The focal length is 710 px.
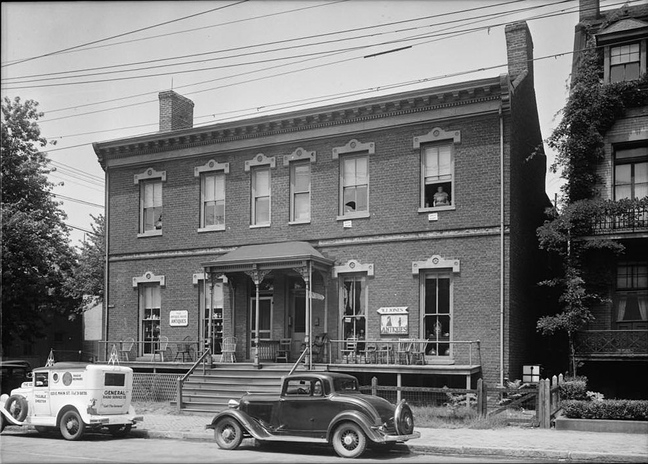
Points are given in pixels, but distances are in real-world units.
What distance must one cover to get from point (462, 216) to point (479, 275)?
6.31 feet

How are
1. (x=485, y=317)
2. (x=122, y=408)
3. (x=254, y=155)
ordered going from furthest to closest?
(x=254, y=155)
(x=485, y=317)
(x=122, y=408)

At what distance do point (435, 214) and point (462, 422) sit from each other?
712 cm

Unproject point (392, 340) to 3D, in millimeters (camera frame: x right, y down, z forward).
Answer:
(2140, 3399, 22312)

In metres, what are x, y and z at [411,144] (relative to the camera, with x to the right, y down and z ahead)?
(2.82, -2.83, 23.05)

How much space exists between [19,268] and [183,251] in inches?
503

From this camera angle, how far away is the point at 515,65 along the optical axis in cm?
2431

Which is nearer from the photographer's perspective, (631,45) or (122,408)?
(122,408)

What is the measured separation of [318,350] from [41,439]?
30.8 ft

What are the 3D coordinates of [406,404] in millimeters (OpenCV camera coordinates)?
(1671, 3473, 14391)

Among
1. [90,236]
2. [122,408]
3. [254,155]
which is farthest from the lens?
[90,236]

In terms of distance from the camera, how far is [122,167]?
28.7m

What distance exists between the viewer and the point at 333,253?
24.1m

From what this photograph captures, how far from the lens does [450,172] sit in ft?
73.8

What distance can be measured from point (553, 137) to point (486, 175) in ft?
10.6

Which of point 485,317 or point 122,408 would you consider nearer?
point 122,408

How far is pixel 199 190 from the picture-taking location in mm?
26984

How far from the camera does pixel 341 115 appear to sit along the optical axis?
2394cm

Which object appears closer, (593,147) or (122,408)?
(122,408)

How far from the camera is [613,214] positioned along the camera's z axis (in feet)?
71.5

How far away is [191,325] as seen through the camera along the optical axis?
26.4 metres

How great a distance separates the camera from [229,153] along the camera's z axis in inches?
1039

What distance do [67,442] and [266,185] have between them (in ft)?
40.0
